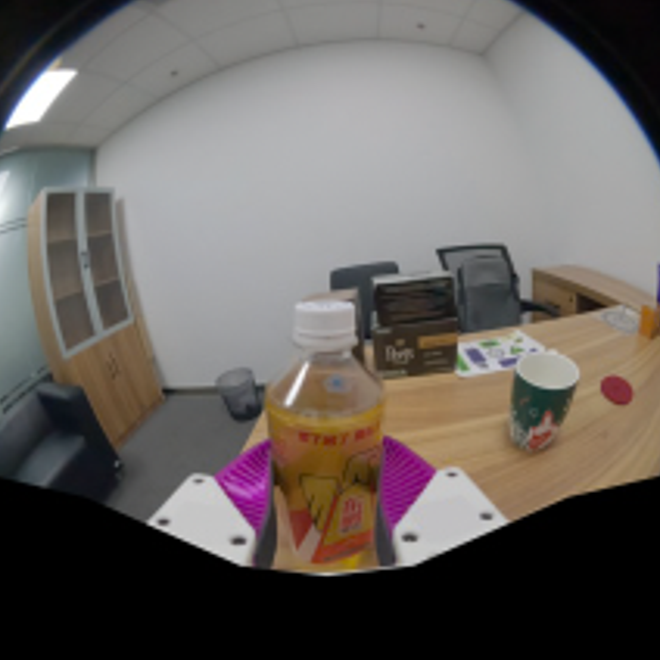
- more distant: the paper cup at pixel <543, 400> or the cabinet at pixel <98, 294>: the cabinet
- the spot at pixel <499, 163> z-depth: 124cm
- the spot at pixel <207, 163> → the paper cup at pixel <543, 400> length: 199cm
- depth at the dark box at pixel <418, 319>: 43cm
